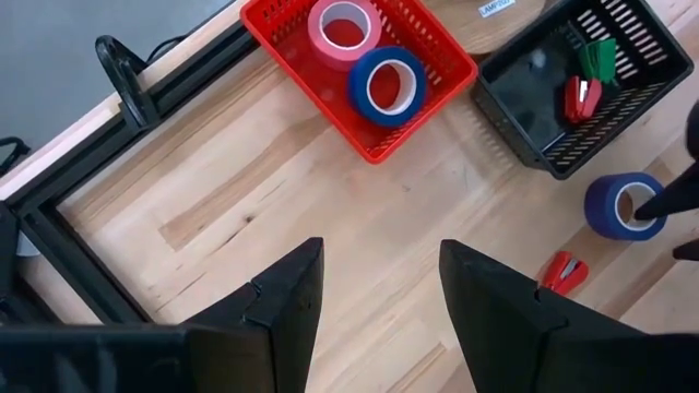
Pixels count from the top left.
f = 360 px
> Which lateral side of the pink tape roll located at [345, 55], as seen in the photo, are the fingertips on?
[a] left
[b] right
b
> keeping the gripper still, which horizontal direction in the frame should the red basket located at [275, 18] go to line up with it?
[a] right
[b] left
a
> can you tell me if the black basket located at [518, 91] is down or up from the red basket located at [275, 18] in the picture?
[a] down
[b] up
a
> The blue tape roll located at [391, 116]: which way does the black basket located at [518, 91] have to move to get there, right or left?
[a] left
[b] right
a
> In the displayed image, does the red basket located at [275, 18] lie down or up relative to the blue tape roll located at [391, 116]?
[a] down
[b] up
b
